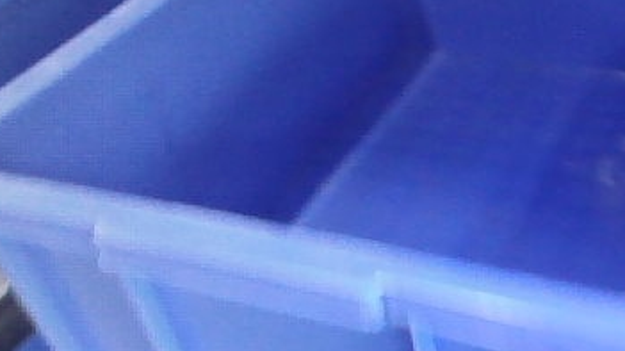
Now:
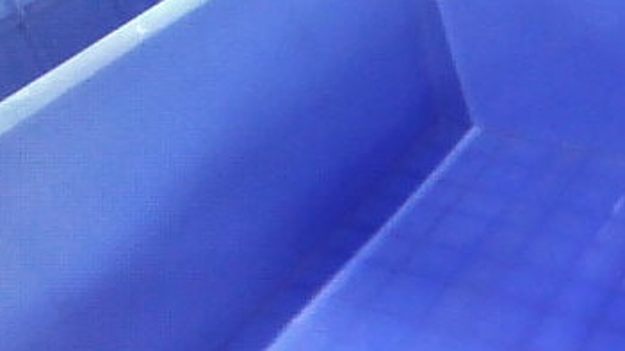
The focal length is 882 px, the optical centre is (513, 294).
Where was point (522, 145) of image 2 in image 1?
[477, 62]
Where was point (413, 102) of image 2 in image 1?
[390, 30]
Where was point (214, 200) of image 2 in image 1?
[261, 92]
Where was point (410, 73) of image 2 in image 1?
[387, 6]
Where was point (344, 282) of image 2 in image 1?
[353, 162]
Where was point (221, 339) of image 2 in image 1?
[266, 203]
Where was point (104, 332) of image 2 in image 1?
[195, 183]
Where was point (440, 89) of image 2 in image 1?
[410, 21]
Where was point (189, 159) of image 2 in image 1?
[245, 58]
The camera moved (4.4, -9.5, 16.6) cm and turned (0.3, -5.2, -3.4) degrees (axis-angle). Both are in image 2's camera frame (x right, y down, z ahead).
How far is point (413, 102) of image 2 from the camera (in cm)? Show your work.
In image 1: (390, 30)
Lens distortion: small
Without the rotation = (390, 30) rotated by (-0.3, 5.2, 3.4) degrees = (486, 33)
Shift in x = 486 - 413 = 73 px
Pixels from centre = 486 - 513 = -27 px
Depth = (focal length · move right - pixels from centre · move ahead) / shift = (882 · 4.4 - (-27) · 16.6) / 73 = (3880.8 - (-448.2)) / 73 = 4329 / 73 = 59.3 cm
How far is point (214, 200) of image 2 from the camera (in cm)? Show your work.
In image 1: (261, 92)
Lens distortion: small
Without the rotation = (261, 92) rotated by (-0.3, 5.2, 3.4) degrees = (358, 89)
Shift in x = 358 - 214 = 144 px
Pixels from centre = 358 - 513 = -155 px
Depth = (focal length · move right - pixels from centre · move ahead) / shift = (882 · 4.4 - (-155) · 16.6) / 144 = (3880.8 - (-2573)) / 144 = 6453.8 / 144 = 44.8 cm
